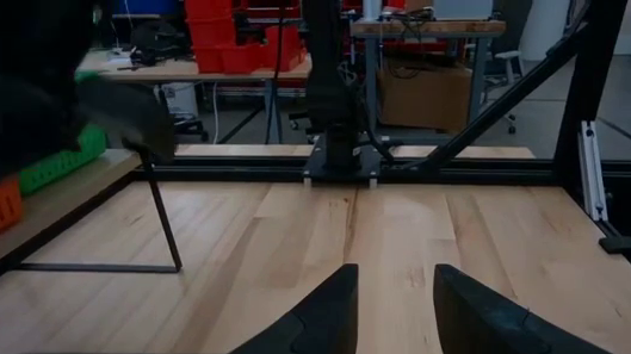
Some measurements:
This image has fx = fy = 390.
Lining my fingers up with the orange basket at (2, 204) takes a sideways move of 24 cm to the left.
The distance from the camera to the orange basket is 24 cm.
